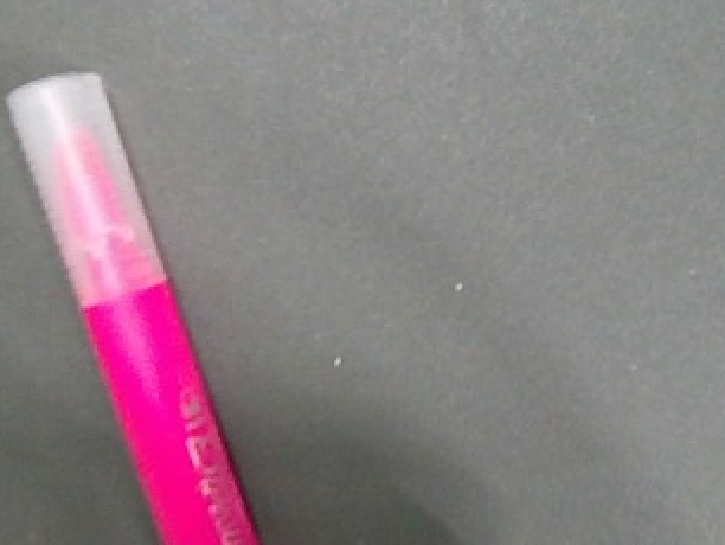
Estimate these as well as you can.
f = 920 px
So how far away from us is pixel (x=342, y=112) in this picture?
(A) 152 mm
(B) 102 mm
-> A
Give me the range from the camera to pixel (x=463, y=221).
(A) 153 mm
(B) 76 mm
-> A
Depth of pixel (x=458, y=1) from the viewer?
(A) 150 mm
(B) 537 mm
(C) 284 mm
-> A
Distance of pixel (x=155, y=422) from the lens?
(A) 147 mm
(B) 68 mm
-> A
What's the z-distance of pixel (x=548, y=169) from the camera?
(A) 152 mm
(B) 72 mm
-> A
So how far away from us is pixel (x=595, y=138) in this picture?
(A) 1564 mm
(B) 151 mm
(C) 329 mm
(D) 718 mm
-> B
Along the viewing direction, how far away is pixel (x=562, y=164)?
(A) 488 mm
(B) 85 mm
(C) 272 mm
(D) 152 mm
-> D
